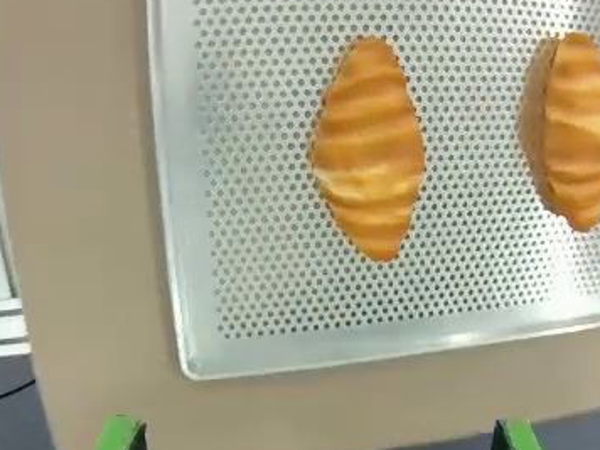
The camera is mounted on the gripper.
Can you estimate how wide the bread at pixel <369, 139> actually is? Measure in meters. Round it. 0.07m
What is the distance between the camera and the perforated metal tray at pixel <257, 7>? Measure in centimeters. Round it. 37cm
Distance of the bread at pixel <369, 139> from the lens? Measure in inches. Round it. 14in
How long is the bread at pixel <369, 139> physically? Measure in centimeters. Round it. 12cm
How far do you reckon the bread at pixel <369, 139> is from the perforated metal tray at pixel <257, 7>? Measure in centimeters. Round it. 11cm
